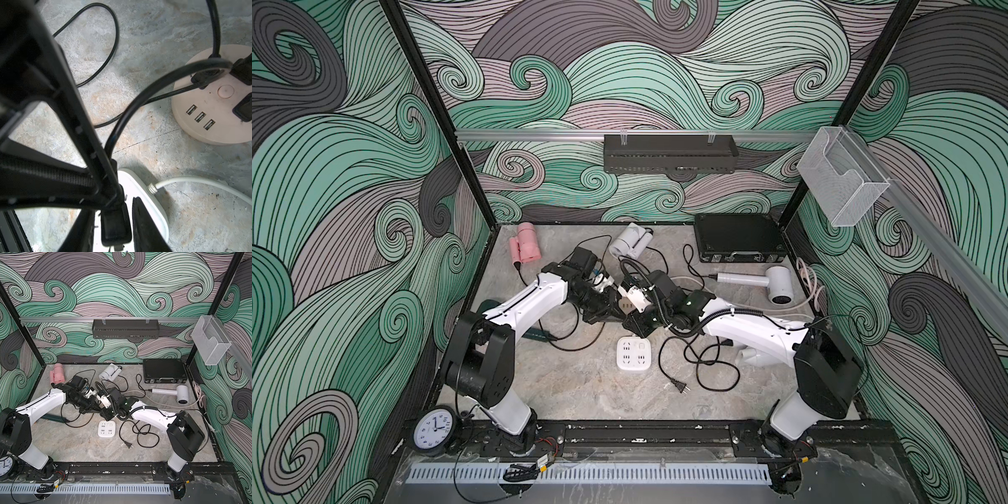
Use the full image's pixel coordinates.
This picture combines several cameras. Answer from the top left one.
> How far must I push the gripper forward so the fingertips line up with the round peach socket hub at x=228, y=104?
0.087 m along the approach axis.
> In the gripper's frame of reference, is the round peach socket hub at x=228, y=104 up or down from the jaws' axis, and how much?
Nudge it 0.037 m up.
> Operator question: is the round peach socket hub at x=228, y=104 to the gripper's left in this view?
No
